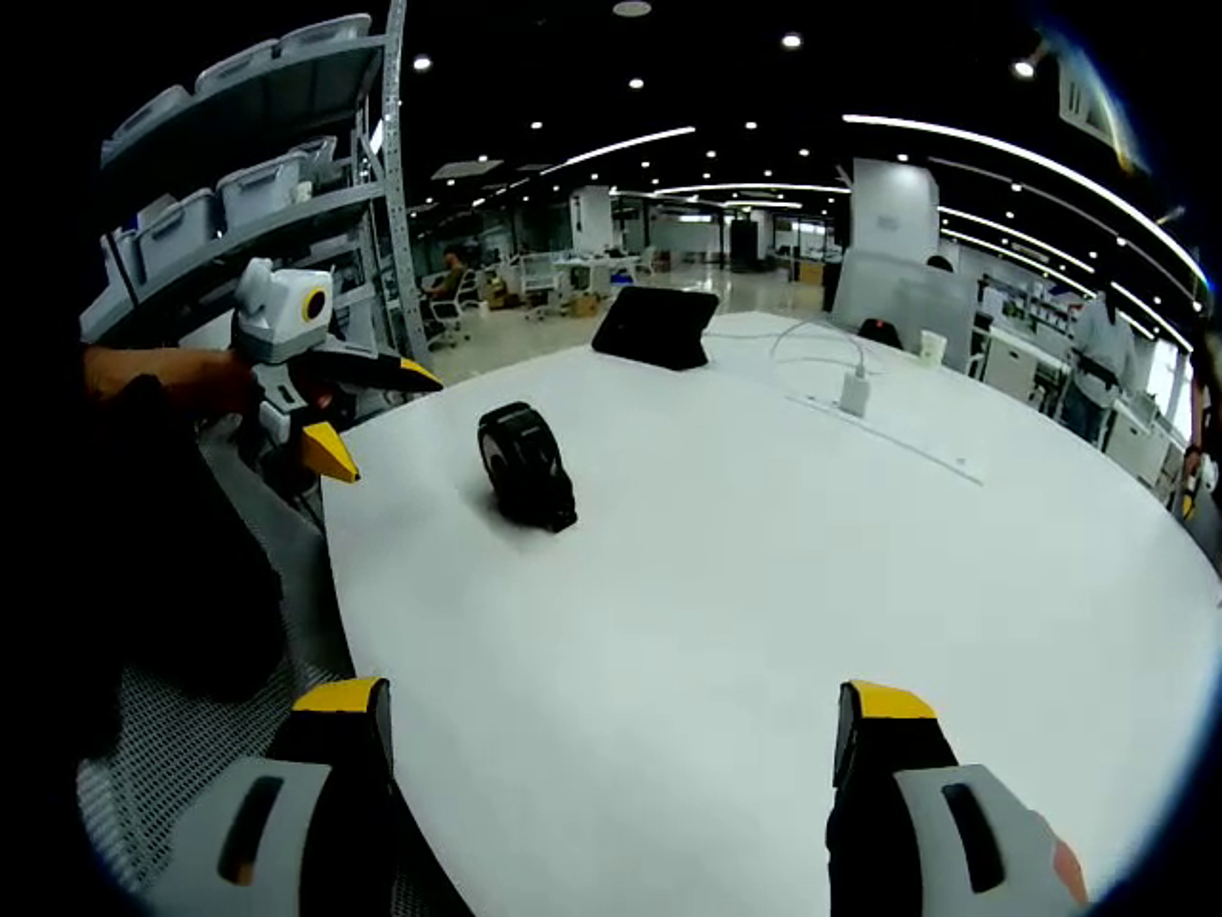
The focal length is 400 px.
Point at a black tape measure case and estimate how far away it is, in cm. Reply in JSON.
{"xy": [520, 449], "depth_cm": 29.6}
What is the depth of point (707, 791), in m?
0.151
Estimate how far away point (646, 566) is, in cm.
28.3
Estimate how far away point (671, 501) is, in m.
0.342
